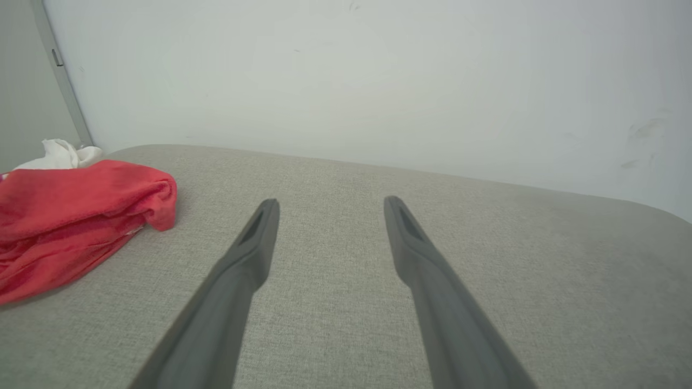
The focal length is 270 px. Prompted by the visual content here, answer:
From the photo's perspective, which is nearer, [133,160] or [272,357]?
[272,357]

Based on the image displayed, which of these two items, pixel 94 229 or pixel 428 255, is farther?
pixel 94 229

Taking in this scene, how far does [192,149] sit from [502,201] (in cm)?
52.2

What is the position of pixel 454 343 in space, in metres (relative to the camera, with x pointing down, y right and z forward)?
(0.034, 0.023, 0.055)

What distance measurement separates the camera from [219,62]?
1.857 ft

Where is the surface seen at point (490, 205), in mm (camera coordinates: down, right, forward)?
(30, 211, 385)

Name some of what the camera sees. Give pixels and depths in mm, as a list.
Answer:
- garment (71, 216): 212 mm
- grey strip (62, 81): 572 mm

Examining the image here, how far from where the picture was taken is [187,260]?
248 millimetres

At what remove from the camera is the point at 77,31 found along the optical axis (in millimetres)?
534

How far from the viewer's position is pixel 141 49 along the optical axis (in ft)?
1.815

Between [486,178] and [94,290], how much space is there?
76.1 centimetres

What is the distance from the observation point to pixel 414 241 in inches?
3.14

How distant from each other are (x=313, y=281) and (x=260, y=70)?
1.632ft

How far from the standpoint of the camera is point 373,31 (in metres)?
0.529

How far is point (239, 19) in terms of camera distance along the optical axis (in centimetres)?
52.3

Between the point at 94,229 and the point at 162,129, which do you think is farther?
the point at 162,129

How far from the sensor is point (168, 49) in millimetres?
553

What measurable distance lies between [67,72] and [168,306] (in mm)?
726
